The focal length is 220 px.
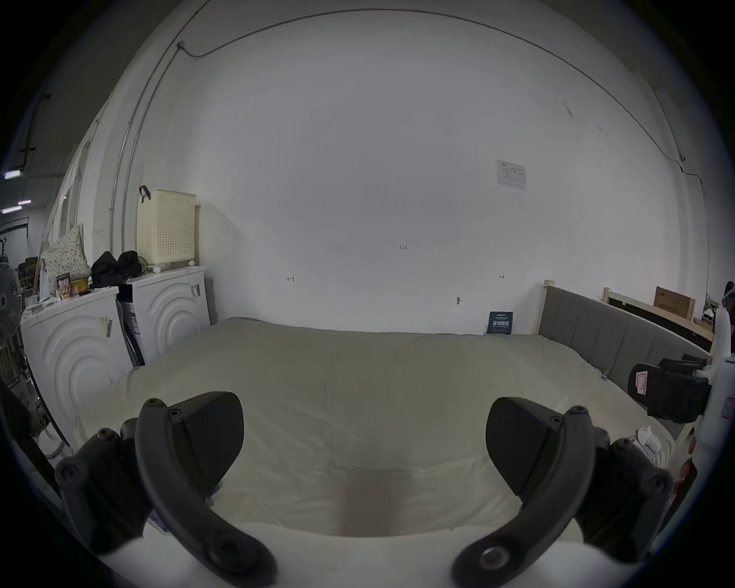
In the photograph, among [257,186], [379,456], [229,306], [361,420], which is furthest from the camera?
[229,306]

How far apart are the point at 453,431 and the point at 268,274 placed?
123.1 cm

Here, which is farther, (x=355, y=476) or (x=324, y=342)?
(x=324, y=342)

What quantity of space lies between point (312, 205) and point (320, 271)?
37.9cm

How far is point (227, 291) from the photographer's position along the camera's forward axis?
1.283m

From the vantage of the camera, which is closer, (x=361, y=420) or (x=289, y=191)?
(x=361, y=420)

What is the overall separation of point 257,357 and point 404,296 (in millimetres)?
809

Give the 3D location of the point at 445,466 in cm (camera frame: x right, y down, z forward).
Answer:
(17.2, 38.2, 36.5)

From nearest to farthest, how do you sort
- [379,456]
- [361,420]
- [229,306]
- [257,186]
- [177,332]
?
[379,456]
[361,420]
[177,332]
[257,186]
[229,306]

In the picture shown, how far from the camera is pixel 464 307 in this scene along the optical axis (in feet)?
3.909

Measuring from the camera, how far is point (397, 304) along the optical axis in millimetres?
1208

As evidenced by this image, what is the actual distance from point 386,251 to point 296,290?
574 mm

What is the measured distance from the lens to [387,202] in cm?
109.8

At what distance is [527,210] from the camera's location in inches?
40.62

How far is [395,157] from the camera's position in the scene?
1.037m

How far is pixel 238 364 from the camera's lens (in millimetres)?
729

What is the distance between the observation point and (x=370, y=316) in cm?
123.1

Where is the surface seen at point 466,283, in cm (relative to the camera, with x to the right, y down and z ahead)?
(56.3, -6.5, 116.2)

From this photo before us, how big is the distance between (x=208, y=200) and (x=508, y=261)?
6.604 feet

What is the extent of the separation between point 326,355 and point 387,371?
276 millimetres

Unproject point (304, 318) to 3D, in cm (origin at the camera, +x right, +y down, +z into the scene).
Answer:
(-38.0, 14.3, 126.8)

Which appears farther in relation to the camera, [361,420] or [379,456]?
[361,420]

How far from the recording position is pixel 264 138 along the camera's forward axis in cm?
104.6
